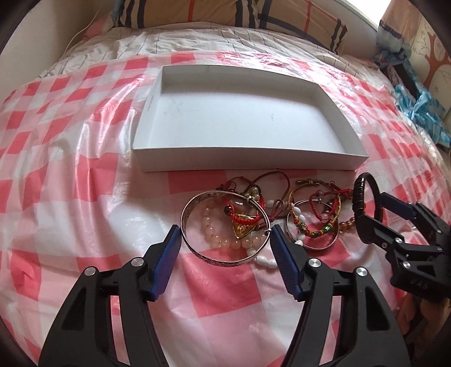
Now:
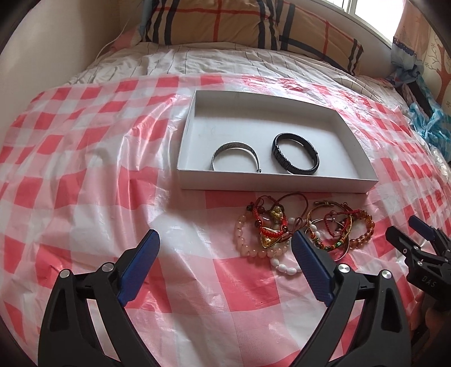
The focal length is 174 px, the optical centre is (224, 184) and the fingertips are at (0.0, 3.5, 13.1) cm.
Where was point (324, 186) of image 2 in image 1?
[308, 162]
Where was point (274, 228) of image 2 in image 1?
[249, 213]
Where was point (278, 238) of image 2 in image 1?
[254, 226]
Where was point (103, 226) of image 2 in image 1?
[63, 224]
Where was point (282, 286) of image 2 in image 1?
[262, 281]
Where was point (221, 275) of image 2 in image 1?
[188, 273]
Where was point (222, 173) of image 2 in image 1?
[187, 149]
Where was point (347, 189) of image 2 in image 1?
[334, 165]
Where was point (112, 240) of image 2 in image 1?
[73, 238]
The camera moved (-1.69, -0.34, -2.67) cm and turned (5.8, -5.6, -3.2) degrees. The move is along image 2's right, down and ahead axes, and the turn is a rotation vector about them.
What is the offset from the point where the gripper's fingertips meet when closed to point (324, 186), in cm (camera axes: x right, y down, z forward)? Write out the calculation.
Match in image 1: (308, 162)
Lens distortion: too large to triangulate
Depth ≈ 19.7 cm
Right of the camera ≈ 12.9 cm
Down from the camera ≈ 0.3 cm
From the fingertips = (right, down, depth) − fingertips = (12.9, 0.3, 19.7) − (0.0, 3.5, 13.1) = (12.9, -3.2, 6.6) cm
Between the fingers? no
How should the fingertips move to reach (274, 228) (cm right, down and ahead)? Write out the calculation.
Match in image 1: (249, 213)
Lens distortion: small
Without the rotation = (249, 213) rotated by (-5.8, 5.6, 3.2) degrees = (265, 234)
Shift in x = 265 − 274 = -9 px, too small to triangulate
Depth ≈ 17.1 cm
Right of the camera ≈ 5.2 cm
Down from the camera ≈ 4.6 cm
From the fingertips = (right, down, depth) − fingertips = (5.2, 4.6, 17.1) − (0.0, 3.5, 13.1) = (5.2, 1.1, 4.0) cm
Between the fingers? no
